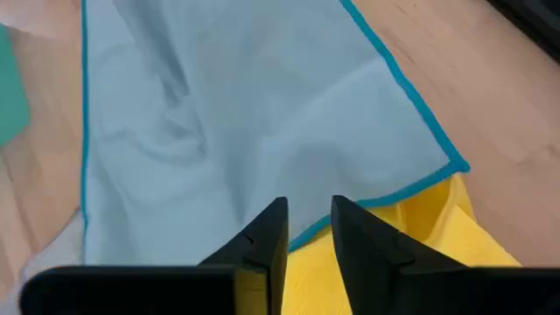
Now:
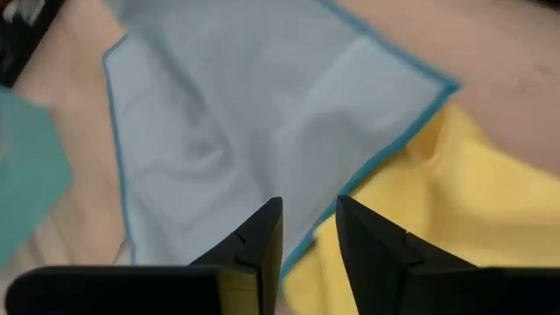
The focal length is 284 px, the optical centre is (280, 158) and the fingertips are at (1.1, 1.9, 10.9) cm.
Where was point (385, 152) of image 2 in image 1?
[371, 203]
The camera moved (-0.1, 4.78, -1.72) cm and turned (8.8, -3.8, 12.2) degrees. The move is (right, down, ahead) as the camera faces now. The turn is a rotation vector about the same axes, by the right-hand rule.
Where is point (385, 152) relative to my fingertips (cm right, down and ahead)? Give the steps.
Same point in image 1: (371, 203)
Lens distortion: small
With the camera's turn undone = (371, 203) rotated by (-8.8, 3.8, -12.2) degrees = (408, 227)
Disparity in y = 227 - 152 = 75 px
Pixels from centre = 227 - 158 = 69 px
Depth = (focal length · move down - pixels from centre · move ahead) / disparity = (284 · 4.78 - 69 · (-1.72)) / 75 = (1357.52 - (-118.68)) / 75 = 1476.2 / 75 = 19.7 cm
Right of the camera = (x - centre x) · depth / focal length = (385 - 280) · 19.7 / 284 = 7.3 cm
Down from the camera = (y - centre y) · depth / focal length = (152 - 158) · 19.7 / 284 = -0.4 cm
From the fingertips = (right, down, depth) - fingertips = (7.3, -0.4, 19.7) - (1.1, 1.9, 10.9) = (6.2, -2.3, 8.8) cm
Between the fingers? no
